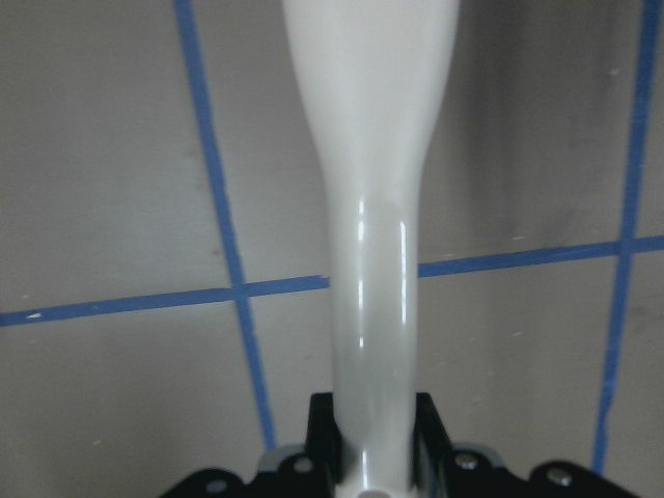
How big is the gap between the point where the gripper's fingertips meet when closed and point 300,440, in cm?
21.9

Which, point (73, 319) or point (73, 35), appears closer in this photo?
point (73, 35)

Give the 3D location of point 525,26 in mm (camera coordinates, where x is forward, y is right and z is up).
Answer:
(252, 101, 118)

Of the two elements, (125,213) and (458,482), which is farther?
(125,213)

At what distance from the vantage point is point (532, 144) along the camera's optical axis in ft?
0.902

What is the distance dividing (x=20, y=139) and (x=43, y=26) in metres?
0.066

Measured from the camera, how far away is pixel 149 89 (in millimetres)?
267

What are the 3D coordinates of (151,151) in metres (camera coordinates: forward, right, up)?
(0.281, -0.106, 0.058)

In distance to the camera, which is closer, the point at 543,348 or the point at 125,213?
the point at 125,213

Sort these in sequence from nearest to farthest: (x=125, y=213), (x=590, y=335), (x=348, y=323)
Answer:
(x=348, y=323)
(x=125, y=213)
(x=590, y=335)

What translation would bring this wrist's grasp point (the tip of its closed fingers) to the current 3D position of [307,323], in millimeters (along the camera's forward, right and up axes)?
(161, -29, 9)

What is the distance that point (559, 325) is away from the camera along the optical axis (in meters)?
0.319

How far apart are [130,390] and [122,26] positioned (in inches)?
9.46

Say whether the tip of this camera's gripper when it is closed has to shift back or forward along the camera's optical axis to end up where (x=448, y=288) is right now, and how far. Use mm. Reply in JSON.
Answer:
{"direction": "forward", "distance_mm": 150}

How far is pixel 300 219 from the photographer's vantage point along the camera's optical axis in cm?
29.4

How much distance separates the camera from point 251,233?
298mm

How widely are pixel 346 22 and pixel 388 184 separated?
1.59 inches

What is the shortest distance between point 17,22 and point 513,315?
33.7 cm

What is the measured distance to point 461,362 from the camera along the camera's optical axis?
331 millimetres

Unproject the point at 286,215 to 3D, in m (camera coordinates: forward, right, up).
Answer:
(0.294, -0.028, 0.022)

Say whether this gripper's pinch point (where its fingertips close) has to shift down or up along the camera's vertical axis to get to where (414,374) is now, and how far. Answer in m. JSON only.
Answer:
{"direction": "up", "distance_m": 0.022}

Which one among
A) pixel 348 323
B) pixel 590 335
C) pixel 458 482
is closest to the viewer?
pixel 458 482

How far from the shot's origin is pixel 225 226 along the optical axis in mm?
297

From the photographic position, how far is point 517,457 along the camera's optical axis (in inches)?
14.28

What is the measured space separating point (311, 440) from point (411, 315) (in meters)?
0.043

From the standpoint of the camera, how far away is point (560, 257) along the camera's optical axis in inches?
11.85

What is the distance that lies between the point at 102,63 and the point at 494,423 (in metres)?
0.346
